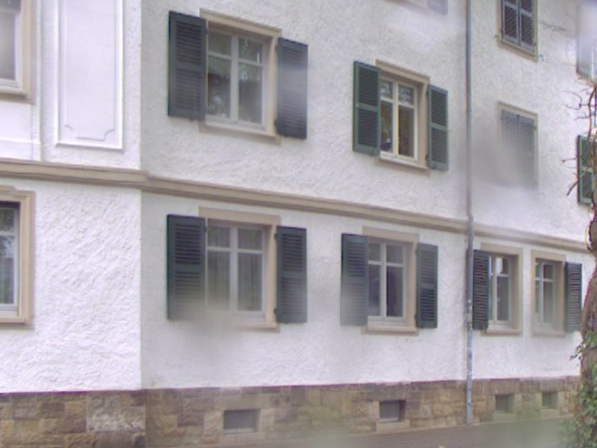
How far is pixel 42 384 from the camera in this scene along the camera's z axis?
12152 mm

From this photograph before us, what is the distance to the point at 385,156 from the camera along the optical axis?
1634 cm

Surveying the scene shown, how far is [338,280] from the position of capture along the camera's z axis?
50.3ft

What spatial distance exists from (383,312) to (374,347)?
0.77 m

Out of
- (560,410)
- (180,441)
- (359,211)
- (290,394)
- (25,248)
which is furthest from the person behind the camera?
(359,211)

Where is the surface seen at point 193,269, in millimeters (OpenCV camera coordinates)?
(-1590, 663, 13562)

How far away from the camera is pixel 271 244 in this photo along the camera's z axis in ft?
47.9

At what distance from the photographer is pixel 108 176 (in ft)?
41.9

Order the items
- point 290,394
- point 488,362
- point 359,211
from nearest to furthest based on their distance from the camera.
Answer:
1. point 290,394
2. point 359,211
3. point 488,362

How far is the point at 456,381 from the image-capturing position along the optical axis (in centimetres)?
1717

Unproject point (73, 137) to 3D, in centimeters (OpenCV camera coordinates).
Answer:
(-313, -114, 1276)

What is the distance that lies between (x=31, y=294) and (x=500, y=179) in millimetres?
10312

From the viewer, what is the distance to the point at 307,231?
15.0 metres

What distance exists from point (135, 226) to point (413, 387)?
6.34m

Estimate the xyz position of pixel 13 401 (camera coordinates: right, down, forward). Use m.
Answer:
(-3.82, 2.27, 11.87)

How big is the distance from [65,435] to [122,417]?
81cm

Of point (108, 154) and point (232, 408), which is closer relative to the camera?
point (108, 154)

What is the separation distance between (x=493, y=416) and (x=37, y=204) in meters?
10.0

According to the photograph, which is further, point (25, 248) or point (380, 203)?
point (380, 203)

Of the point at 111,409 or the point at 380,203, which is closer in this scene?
the point at 111,409

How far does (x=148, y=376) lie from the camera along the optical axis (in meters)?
13.1

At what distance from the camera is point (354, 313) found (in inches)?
608

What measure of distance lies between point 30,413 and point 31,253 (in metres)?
2.08
